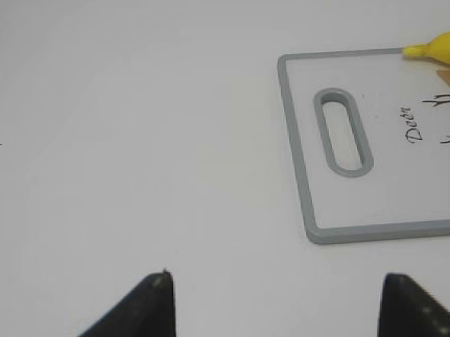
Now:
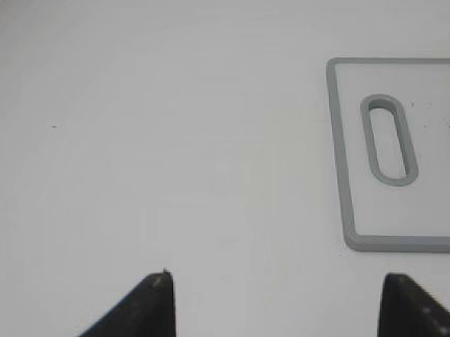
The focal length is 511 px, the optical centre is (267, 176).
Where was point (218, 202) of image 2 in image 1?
[178, 208]
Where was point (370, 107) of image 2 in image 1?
[322, 102]
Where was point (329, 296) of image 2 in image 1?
[295, 292]
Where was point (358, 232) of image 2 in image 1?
[319, 225]
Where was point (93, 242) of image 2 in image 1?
[50, 260]
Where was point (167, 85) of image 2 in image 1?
[116, 92]
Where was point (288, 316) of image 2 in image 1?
[256, 316]
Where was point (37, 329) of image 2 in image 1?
out of view
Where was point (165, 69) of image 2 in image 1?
[113, 77]
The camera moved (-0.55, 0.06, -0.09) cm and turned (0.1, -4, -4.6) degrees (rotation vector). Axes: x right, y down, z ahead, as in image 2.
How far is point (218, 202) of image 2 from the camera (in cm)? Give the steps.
Same point in image 1: (178, 208)
Lens distortion: small
Without the rotation = (178, 208) rotated by (-0.1, 4, 4.6) degrees = (212, 203)
Shift in x = 212 - 218 = -6 px, too small to triangulate
Depth by eye ≈ 42.1 cm
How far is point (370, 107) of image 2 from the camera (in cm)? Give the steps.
Same point in image 1: (322, 102)
Lens distortion: small
Without the rotation = (322, 102) rotated by (-0.1, 4, 4.6) degrees = (364, 108)
Shift in x = 364 - 370 = -6 px, too small to triangulate
Depth by eye ≈ 49.3 cm
